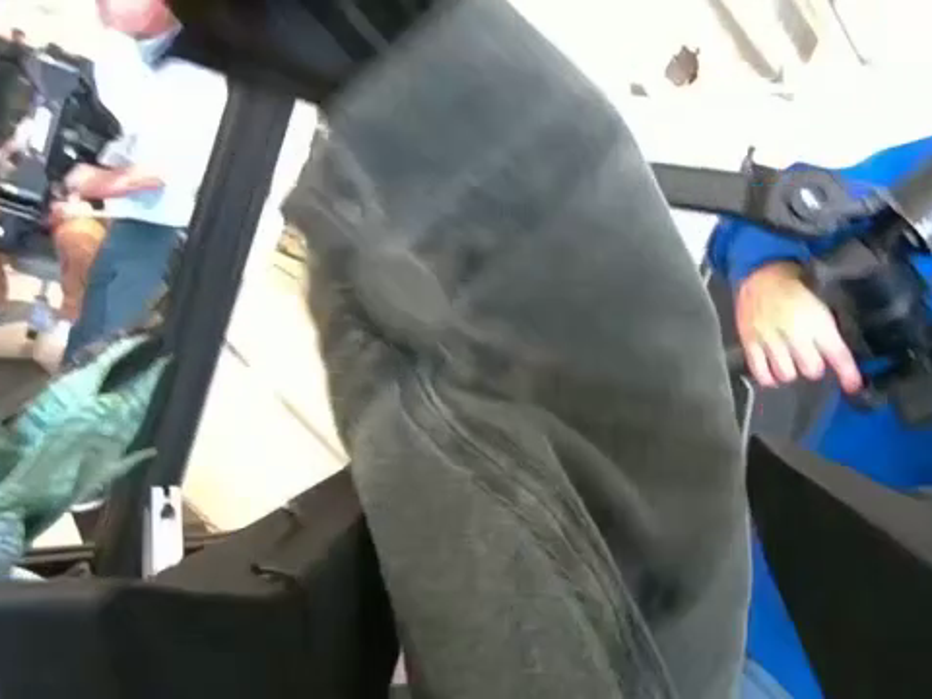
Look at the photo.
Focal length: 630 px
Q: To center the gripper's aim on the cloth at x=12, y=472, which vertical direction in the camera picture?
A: down
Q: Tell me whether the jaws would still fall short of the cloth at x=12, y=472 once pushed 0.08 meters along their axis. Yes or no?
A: yes
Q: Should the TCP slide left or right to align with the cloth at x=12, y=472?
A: left
